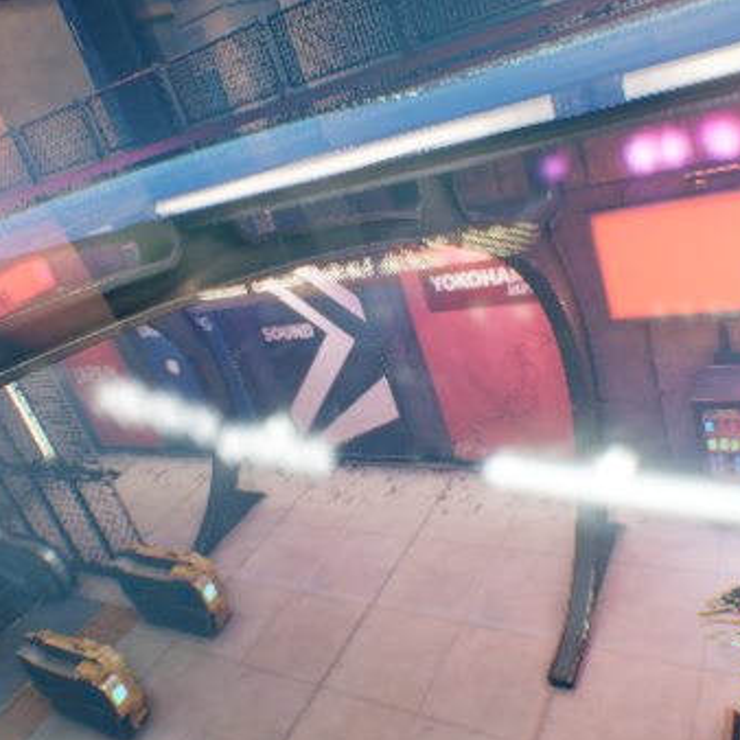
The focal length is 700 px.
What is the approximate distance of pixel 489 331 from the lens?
11311 millimetres

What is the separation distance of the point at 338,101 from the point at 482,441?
622 cm

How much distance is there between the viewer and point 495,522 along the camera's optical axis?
11.6 metres

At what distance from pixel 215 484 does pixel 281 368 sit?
2.61 m

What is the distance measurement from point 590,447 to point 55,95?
68.5ft

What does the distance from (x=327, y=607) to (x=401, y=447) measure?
3.64 metres

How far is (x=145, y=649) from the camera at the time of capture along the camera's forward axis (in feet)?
37.4

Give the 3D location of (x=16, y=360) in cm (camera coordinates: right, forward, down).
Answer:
(-156, 304, -5)

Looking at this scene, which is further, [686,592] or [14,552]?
[14,552]

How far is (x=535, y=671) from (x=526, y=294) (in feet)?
17.1

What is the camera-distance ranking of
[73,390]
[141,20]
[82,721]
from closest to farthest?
[82,721]
[73,390]
[141,20]

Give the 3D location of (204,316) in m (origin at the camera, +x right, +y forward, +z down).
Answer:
(-3.45, 14.42, -1.13)

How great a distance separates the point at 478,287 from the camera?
10999 mm

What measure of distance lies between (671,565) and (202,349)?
8674 millimetres

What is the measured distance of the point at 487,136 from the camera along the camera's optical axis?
9.32 feet

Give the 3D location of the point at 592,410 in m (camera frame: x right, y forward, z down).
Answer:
(3.06, 9.84, 0.55)

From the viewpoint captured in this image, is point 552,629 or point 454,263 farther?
point 454,263

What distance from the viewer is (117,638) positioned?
11.9m

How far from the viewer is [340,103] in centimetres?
1069

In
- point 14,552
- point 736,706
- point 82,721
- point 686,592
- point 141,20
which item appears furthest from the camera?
point 141,20

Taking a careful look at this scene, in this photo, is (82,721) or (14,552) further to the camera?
(14,552)

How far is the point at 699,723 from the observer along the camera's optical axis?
7.66 metres

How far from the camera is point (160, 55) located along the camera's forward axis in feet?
77.3
